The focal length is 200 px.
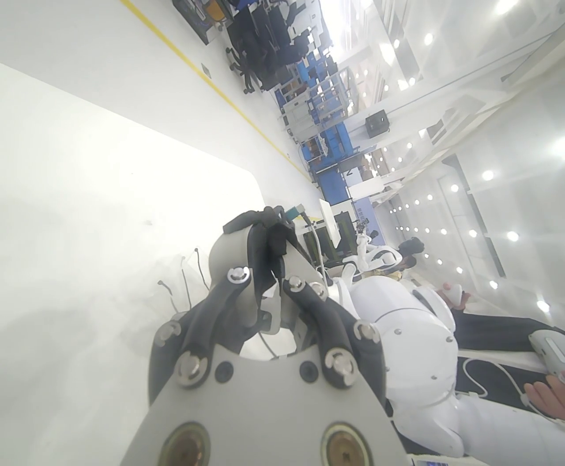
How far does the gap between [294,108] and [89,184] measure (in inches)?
213.86

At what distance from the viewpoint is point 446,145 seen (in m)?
4.70

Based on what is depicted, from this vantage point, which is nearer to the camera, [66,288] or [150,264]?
[66,288]

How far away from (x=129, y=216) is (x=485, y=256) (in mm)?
7085

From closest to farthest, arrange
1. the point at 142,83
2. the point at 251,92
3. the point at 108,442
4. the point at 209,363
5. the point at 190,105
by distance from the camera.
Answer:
1. the point at 209,363
2. the point at 108,442
3. the point at 142,83
4. the point at 190,105
5. the point at 251,92

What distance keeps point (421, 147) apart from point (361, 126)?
203.6cm

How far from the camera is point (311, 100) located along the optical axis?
465.3cm

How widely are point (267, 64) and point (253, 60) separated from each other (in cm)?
25.9

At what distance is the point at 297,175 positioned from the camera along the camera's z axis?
4.62 metres

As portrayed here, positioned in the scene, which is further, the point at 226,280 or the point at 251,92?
the point at 251,92

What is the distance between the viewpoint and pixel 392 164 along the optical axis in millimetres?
6056

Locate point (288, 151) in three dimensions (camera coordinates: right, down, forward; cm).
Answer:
(37.7, -180.4, 442.7)

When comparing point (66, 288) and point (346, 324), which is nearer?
point (346, 324)

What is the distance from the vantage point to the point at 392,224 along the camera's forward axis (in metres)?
6.32

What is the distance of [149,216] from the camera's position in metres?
0.31

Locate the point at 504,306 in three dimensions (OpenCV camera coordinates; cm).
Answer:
(540.4, 173.9, 456.6)

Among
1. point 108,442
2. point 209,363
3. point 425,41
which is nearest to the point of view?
point 209,363

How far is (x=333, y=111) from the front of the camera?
463.5 cm

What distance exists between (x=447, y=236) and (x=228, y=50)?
6791mm

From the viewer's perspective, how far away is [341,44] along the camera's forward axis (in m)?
4.86

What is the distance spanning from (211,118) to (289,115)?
11.409 ft

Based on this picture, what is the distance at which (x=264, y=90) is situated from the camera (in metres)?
4.11

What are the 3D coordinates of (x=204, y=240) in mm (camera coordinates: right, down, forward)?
(-138, 19, 401)
